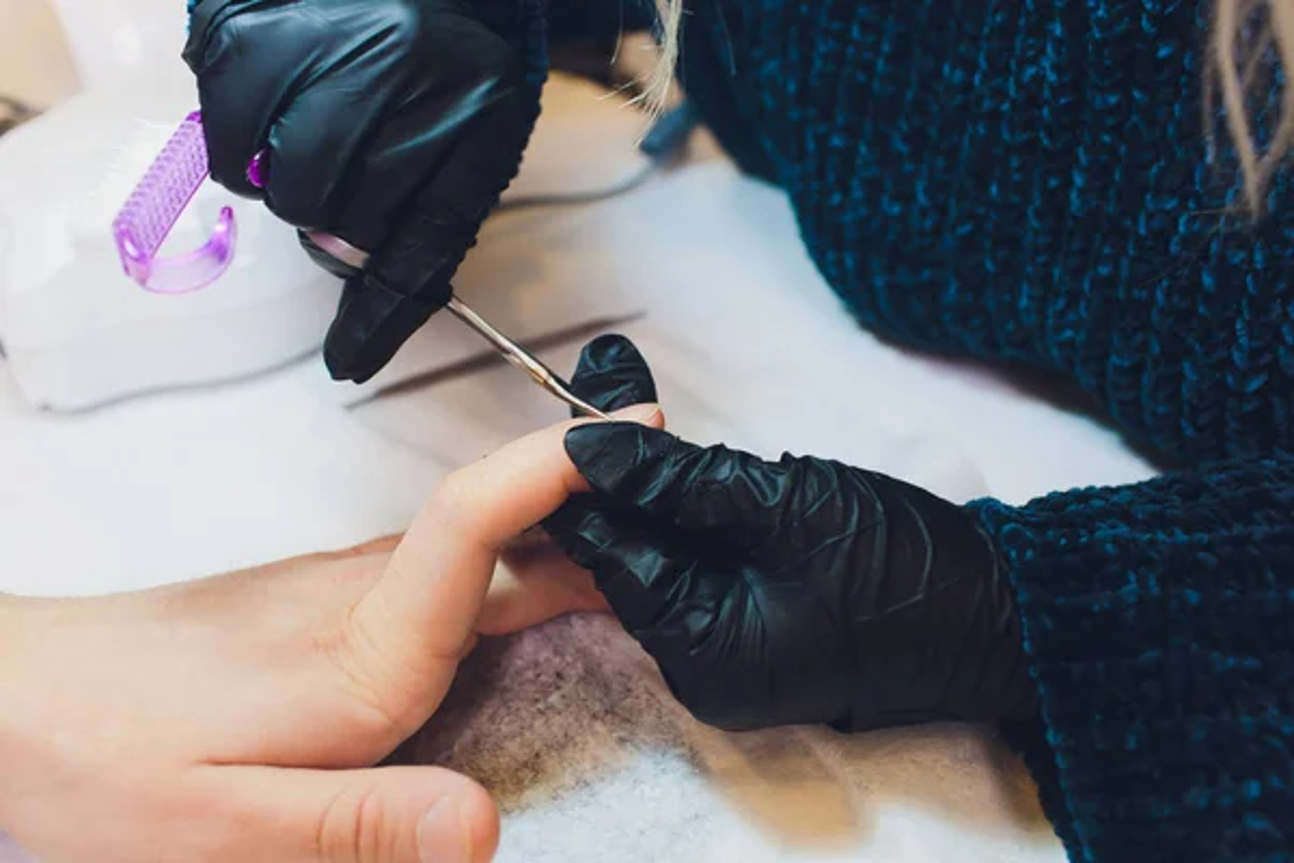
Input: How far does the scissors blade at 522,359 extend at its longest?
Output: 4.8 centimeters
Input: Give me the direct distance from the scissors blade at 522,359 to the black latex glove at 786,577.
Output: 9.0 centimeters
Input: How far away does the scissors blade at 522,359 sit from the point where this was shot?
Output: 42.0 centimeters
